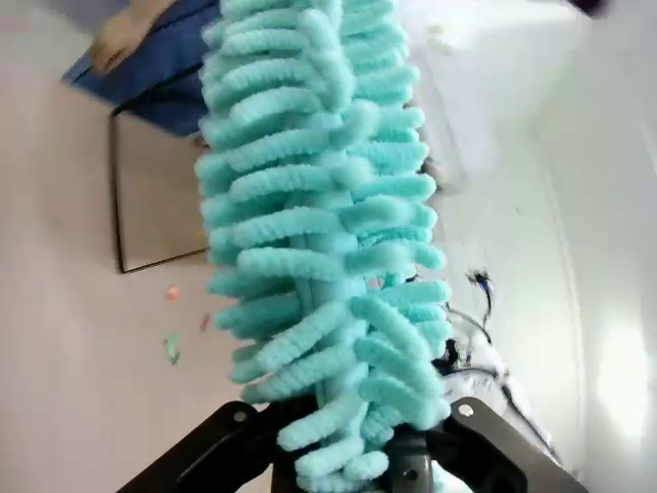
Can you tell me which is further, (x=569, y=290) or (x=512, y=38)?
(x=569, y=290)

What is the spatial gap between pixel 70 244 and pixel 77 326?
84 mm

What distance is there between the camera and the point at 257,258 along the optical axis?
0.298 ft

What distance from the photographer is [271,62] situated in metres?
0.092

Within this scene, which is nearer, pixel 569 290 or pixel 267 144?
pixel 267 144

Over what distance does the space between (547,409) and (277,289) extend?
3.519 meters

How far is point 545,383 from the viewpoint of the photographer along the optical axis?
9.198 feet

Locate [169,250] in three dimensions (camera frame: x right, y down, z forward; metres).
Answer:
(-0.231, -0.022, 0.481)

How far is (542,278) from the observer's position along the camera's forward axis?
291.0 centimetres

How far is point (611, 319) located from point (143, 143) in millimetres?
2985

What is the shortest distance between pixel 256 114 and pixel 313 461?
9.1cm

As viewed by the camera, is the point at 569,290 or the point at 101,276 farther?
the point at 569,290

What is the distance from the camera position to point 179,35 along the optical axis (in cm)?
47.1

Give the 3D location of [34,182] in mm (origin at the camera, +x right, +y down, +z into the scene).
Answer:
(-301, -84, 276)

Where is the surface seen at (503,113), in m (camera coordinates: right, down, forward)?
(1.302, -1.186, 2.516)

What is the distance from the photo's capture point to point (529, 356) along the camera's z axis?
2894 mm

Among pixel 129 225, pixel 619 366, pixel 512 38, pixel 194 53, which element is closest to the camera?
pixel 129 225

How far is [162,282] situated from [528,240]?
10.487 ft

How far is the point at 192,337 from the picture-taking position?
1.590 ft

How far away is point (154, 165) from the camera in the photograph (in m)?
0.486

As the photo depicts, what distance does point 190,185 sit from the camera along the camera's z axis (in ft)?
1.866

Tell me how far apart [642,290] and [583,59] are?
1.589 meters

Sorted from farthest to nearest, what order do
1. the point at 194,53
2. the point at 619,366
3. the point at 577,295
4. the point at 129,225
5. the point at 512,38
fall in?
the point at 577,295 > the point at 619,366 > the point at 512,38 > the point at 194,53 > the point at 129,225
